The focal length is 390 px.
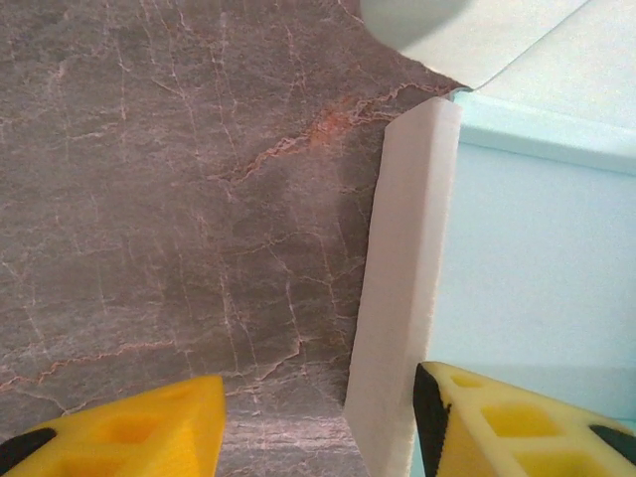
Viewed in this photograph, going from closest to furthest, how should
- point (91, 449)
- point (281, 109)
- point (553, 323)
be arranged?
point (91, 449), point (281, 109), point (553, 323)

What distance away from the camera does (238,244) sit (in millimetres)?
127

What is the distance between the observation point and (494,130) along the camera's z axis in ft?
0.43

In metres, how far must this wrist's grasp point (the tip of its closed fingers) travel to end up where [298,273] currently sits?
0.04

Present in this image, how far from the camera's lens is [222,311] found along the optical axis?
5.05 inches

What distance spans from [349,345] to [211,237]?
2.38 inches

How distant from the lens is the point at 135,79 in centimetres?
11.6

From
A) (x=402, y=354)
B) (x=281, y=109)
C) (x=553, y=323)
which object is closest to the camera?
(x=402, y=354)

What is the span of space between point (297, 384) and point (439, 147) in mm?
90

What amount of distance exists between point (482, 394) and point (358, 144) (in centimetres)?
8.4

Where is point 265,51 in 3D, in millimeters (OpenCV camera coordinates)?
(-15, -59, 121)

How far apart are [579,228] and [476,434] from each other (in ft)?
0.40

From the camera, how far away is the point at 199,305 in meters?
0.13

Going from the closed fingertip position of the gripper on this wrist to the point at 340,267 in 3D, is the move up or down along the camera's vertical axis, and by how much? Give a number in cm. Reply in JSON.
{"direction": "up", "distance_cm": 2.5}

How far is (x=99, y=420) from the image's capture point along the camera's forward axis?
6.9 cm

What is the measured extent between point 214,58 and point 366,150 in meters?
0.06

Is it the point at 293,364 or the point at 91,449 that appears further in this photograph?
the point at 293,364

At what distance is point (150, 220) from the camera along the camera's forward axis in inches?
4.76

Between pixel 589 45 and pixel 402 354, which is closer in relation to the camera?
pixel 402 354

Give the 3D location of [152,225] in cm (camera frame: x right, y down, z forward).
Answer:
(-5.0, -0.4, 12.1)

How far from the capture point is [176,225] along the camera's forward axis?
4.82 inches

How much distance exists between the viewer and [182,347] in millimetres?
127

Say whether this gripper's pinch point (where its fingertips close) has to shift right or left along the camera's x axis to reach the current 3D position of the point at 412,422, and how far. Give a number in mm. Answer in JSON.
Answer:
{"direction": "right", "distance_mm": 25}

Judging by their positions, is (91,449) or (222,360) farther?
(222,360)

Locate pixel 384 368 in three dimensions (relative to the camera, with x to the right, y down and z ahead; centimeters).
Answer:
(2.0, 3.7, 11.1)

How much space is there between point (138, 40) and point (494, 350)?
0.16 metres

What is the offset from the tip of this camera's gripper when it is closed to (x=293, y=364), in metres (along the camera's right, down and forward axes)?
(-0.008, 0.008, 0.041)
